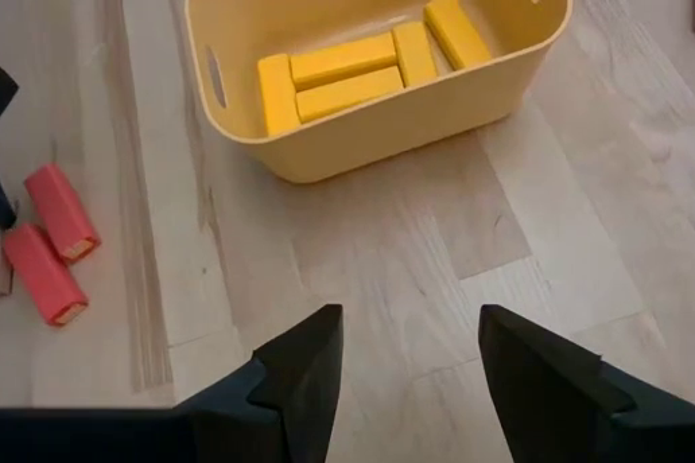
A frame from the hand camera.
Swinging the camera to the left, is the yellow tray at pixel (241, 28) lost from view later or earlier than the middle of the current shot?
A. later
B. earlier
A.
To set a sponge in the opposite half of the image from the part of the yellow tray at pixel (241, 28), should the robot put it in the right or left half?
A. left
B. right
B.
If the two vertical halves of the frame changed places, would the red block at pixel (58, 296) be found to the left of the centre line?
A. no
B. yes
A.
